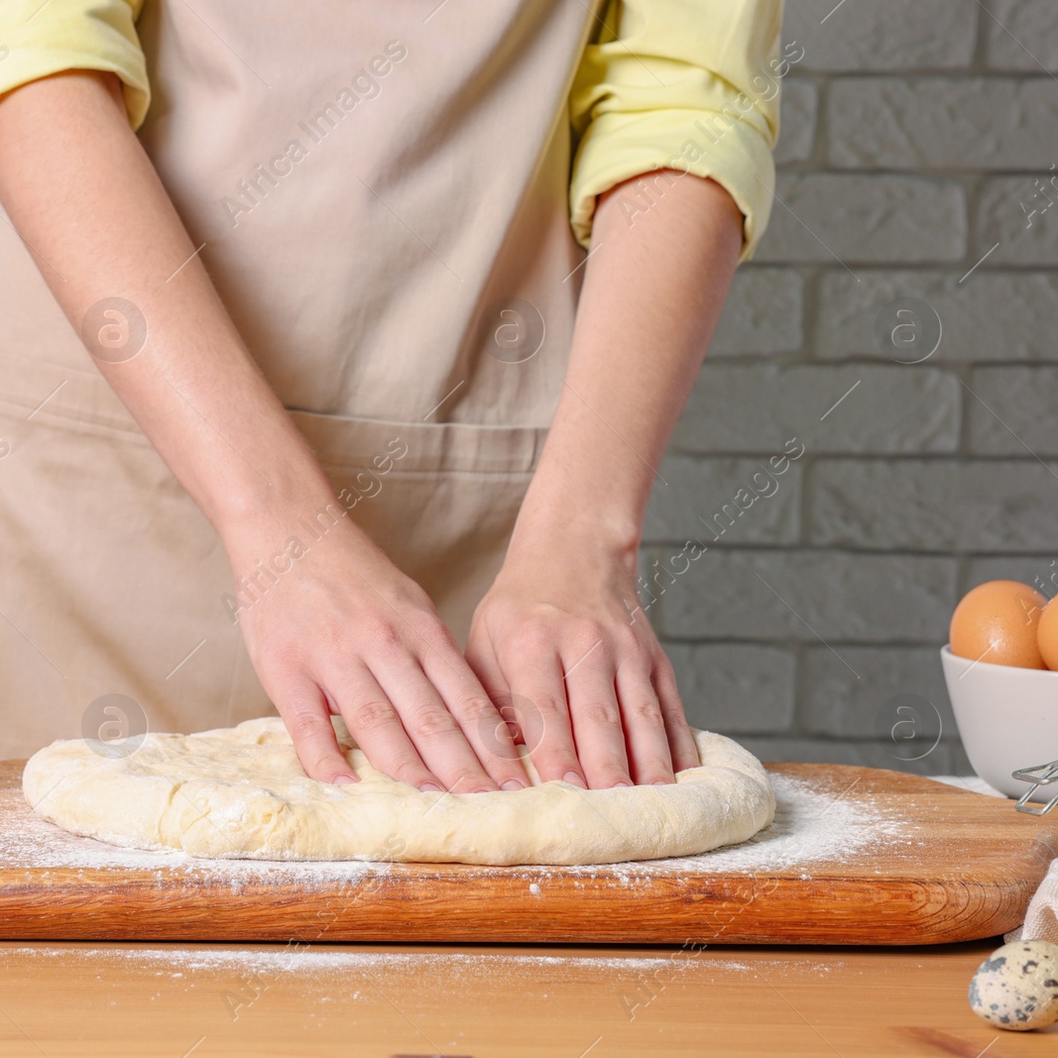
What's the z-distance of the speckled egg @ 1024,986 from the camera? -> about 578 mm
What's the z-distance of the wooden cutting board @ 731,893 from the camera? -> about 664 mm
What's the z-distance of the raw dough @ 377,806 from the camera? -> about 697 mm
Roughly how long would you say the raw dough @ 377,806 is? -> about 272 mm
